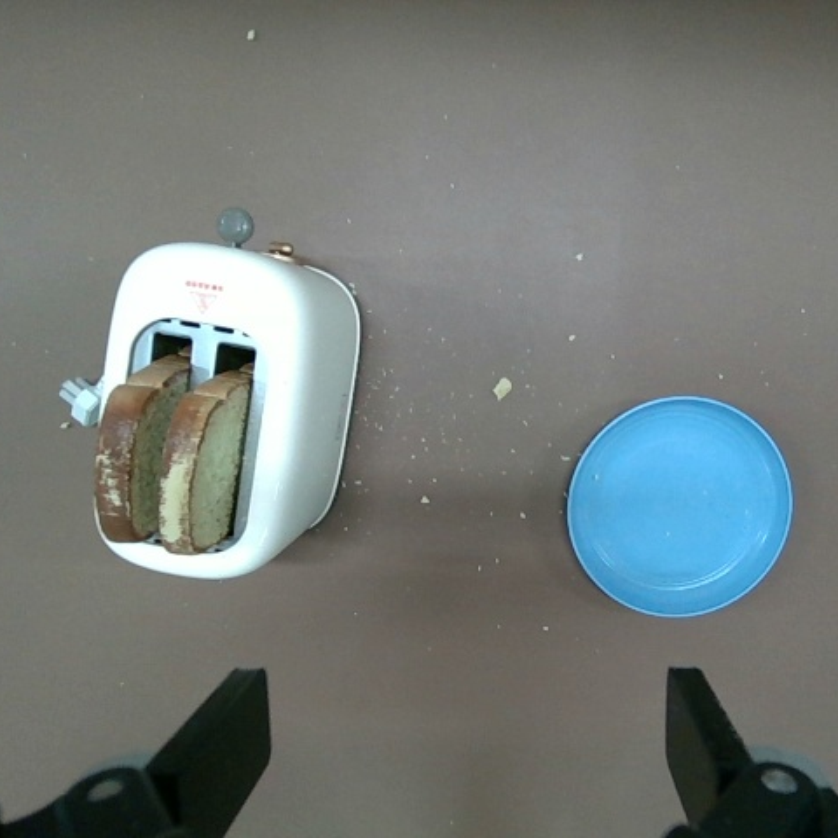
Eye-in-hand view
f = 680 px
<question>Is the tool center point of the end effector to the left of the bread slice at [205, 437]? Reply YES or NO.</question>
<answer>NO</answer>
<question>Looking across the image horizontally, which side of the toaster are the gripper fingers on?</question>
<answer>right</answer>
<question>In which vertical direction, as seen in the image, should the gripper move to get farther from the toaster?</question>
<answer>down</answer>
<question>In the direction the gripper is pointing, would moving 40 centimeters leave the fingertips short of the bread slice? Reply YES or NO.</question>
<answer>NO</answer>
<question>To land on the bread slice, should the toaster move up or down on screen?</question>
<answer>down</answer>
